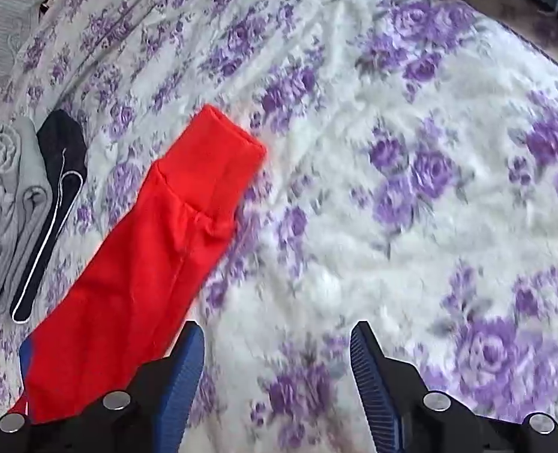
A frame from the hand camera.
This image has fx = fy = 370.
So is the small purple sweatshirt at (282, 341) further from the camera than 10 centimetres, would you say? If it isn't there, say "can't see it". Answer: can't see it
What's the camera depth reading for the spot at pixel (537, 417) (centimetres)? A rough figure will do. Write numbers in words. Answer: Six centimetres.
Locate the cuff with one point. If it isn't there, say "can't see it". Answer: (214, 161)
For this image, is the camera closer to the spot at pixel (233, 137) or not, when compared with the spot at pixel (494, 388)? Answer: Nope.
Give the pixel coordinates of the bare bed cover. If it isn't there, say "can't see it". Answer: (456, 189)
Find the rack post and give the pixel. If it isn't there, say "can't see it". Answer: can't see it
